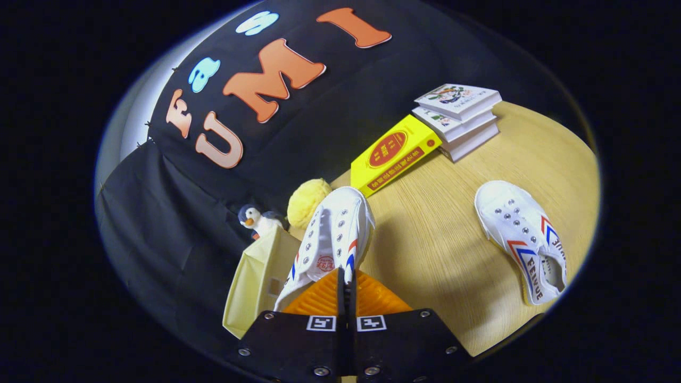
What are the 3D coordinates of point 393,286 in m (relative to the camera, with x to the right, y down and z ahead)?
(0.074, 0.157, 0.232)

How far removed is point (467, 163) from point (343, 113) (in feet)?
1.58

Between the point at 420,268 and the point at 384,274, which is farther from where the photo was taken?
the point at 384,274

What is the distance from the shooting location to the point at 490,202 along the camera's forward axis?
178 mm

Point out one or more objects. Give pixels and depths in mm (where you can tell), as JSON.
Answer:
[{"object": "small penguin toy", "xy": [255, 219], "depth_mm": 609}, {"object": "wooden table", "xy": [431, 239], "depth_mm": 251}, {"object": "fuzzy yellow ball", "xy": [307, 201], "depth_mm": 469}, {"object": "yellow book", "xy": [393, 153], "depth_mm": 395}, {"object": "pale yellow storage box", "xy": [255, 282], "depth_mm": 336}, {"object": "white canvas shoe", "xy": [333, 239]}]

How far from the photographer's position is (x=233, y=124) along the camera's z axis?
59.4 cm

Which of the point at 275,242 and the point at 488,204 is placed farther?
the point at 275,242

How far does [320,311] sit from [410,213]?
285mm

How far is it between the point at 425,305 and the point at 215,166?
1.07 m

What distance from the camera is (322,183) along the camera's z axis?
510 millimetres

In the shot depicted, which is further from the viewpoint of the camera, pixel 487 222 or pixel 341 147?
pixel 341 147

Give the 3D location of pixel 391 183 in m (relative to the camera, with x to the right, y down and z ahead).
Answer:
(0.117, -0.045, 0.432)

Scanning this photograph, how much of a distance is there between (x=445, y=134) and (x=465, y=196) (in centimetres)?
15.7

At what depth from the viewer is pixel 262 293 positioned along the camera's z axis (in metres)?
0.18

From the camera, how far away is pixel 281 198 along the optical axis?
898 millimetres

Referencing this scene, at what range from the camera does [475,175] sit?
0.26 meters

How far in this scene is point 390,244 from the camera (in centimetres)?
30.4

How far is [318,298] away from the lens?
3.69 inches
